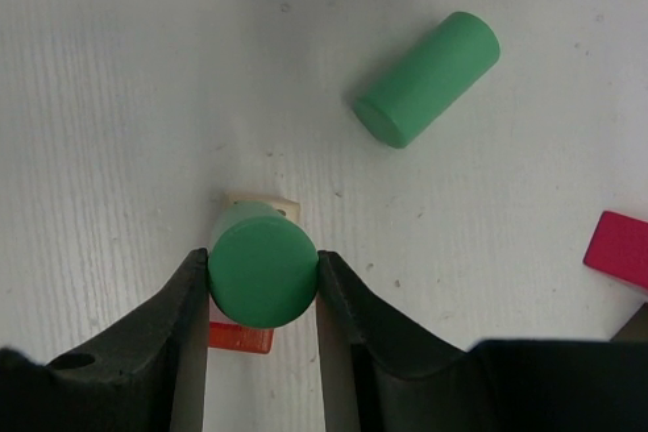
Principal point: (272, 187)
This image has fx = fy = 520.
[request] What is the 3D position of the green cylinder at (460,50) relative to the camera, given as x, y, z in mm with axes x right, y down, z forward?
[reply] (76, -56, 210)
